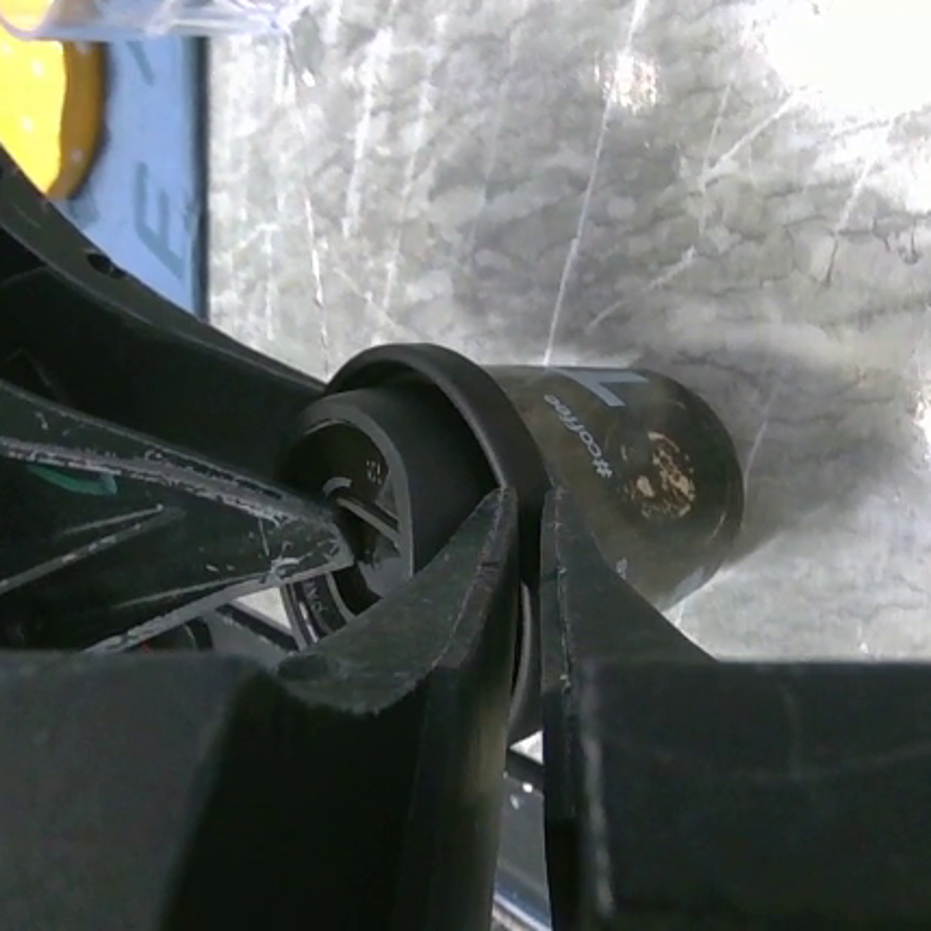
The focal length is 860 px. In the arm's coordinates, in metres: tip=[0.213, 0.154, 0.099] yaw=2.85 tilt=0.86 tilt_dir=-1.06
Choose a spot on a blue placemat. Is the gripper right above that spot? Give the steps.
Blue placemat: pixel (142, 202)
Where the gripper would land: (539, 506)
Gap right in the picture: about -0.348 m
Gap up in the picture: about 0.028 m
Picture right, in the arm's axes = (cos(yaw), sin(yaw)) = (cos(2.85), sin(2.85)) = (-0.958, 0.287)
Picture up, in the arm's axes = (-sin(yaw), cos(yaw)) = (-0.287, -0.958)
Move = gap right * picture right + gap up * picture up = -0.348 * (-0.958, 0.287) + 0.028 * (-0.287, -0.958) = (0.325, -0.127) m
New position = tip + move = (0.213, 0.154) + (0.325, -0.127) = (0.538, 0.027) m
Length of the move = sqrt(0.325^2 + (-0.127)^2) = 0.349 m
Lined up (within 0.02 m)? 0.349 >= 0.02, so no
